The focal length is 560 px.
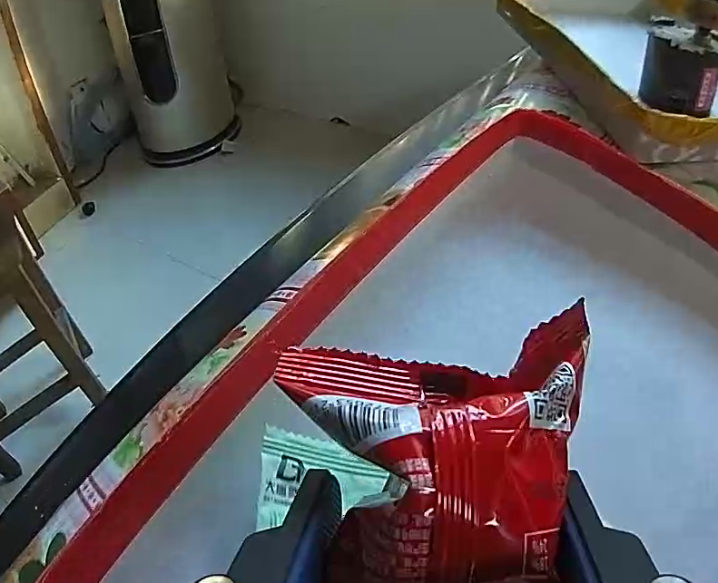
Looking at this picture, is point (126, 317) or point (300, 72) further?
point (300, 72)

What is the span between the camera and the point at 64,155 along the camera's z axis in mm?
1822

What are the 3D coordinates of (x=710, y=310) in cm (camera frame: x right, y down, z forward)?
(14.9, 0.6, 20.5)

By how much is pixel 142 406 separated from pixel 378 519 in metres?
0.194

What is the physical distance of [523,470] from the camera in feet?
0.303

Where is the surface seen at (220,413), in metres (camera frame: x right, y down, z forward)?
(-0.044, 0.037, 0.169)

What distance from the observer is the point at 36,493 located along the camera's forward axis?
224mm

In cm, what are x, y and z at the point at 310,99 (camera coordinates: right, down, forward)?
(-18.4, -68.1, 190.2)

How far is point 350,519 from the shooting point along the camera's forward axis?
0.097m

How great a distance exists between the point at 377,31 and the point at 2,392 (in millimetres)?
1455

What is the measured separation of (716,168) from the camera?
284mm

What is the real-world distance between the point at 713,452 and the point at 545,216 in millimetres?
123

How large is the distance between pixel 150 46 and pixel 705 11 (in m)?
1.671

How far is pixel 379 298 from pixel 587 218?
10.4cm

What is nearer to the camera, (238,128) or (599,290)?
(599,290)

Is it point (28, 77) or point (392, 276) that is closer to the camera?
point (392, 276)

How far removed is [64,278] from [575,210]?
1.647 metres

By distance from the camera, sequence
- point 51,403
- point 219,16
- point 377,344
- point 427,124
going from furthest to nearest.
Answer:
point 219,16 > point 51,403 > point 427,124 > point 377,344

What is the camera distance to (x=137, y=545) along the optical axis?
15.3 cm

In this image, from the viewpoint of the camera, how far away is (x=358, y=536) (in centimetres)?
9.4

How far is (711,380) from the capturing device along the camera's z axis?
0.188m

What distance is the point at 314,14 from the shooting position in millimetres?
1638

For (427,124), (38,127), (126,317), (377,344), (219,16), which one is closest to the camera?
(377,344)
